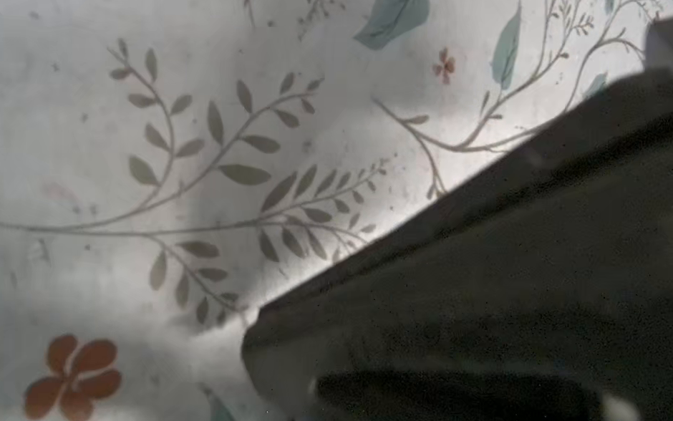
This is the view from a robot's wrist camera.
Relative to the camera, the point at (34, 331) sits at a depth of 79 mm.
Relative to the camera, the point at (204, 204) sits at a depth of 101 mm.
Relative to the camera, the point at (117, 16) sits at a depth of 88 mm.
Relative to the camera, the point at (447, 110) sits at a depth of 159 mm.
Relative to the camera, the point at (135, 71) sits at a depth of 91 mm.
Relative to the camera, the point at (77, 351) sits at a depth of 84 mm.
